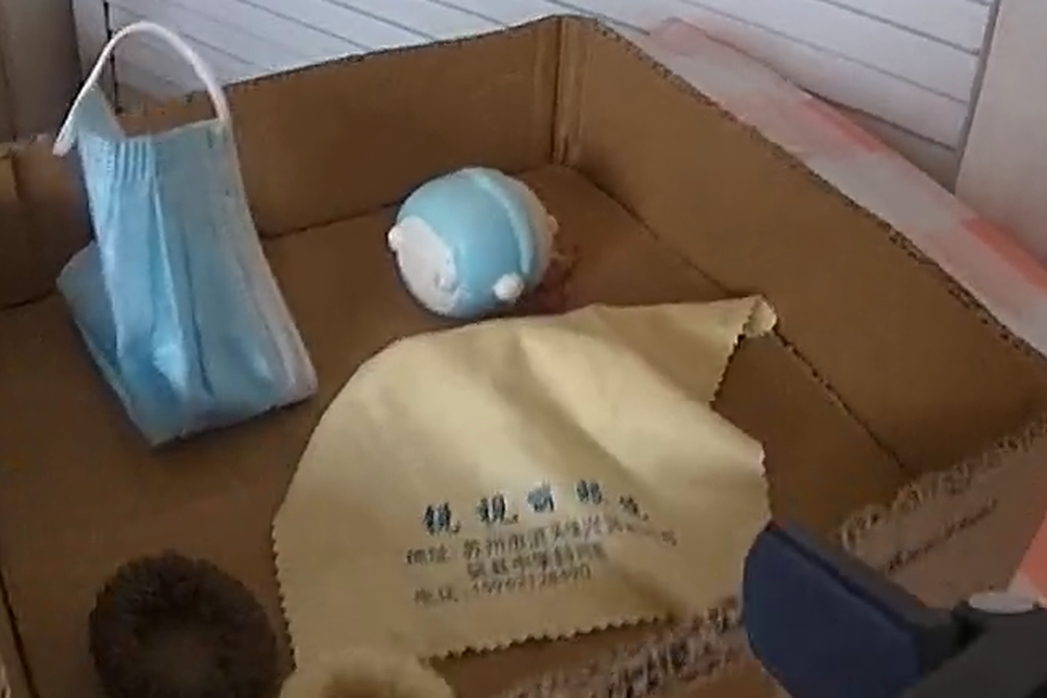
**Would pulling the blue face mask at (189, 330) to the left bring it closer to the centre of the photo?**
no

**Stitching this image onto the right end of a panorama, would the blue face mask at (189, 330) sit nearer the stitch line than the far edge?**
yes

